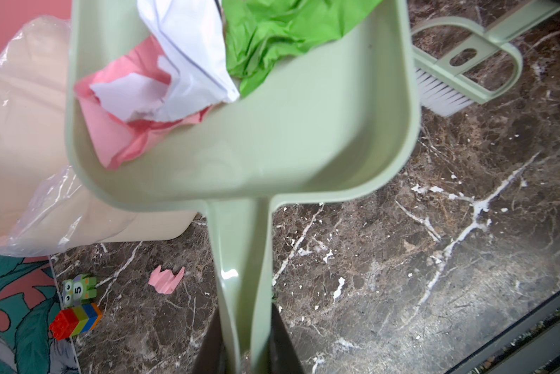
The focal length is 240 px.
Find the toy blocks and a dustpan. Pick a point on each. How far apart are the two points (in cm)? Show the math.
Toy blocks: pixel (76, 318), depth: about 42.1 cm
Dustpan: pixel (280, 151), depth: about 9.7 cm
Difference in the image plane: about 39.7 cm
Depth difference = 42.1 - 9.7 = 32.4 cm
Distance = sqrt(difference in the image plane^2 + depth difference^2) = sqrt(39.7^2 + 32.4^2) = 51.2 cm
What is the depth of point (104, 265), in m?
0.491
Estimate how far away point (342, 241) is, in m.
0.366
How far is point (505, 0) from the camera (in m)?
0.375
